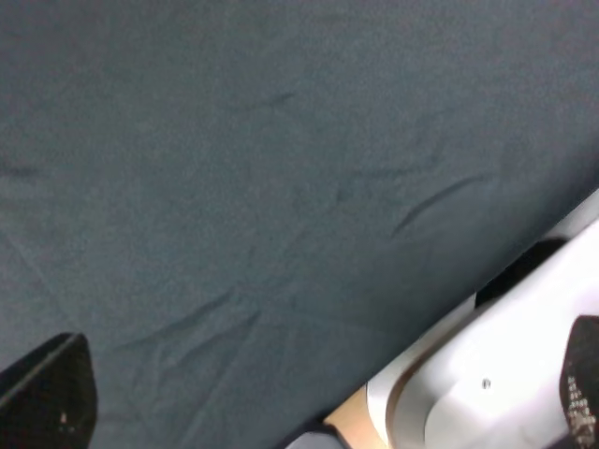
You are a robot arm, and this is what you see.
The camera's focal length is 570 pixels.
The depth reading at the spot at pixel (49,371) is 0.107 meters.
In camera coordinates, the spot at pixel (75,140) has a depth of 0.344 meters.
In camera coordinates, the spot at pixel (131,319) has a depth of 0.338 meters.
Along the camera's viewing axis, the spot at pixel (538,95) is 0.353 meters out.
